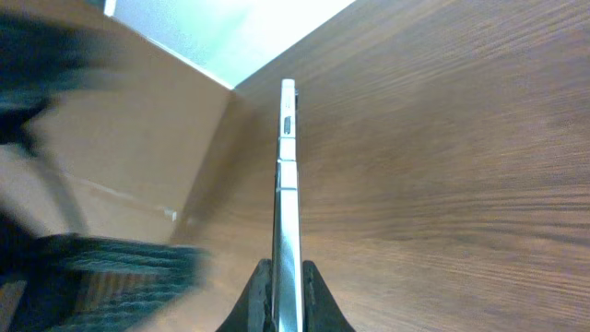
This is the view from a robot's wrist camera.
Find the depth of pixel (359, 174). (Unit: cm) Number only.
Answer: 34.8
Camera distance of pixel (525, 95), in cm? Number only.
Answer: 24.0
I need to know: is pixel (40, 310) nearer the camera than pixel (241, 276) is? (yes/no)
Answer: yes
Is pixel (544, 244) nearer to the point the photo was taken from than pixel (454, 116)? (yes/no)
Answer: yes
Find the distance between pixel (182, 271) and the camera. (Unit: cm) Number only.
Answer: 12.8
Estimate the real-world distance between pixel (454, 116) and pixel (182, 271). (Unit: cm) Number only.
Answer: 27.1
